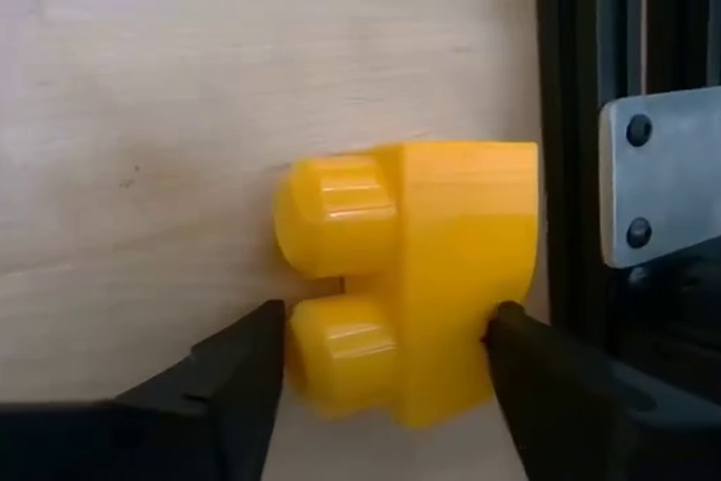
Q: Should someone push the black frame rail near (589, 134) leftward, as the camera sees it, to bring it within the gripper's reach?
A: yes
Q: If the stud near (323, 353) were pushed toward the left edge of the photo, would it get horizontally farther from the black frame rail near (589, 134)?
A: yes
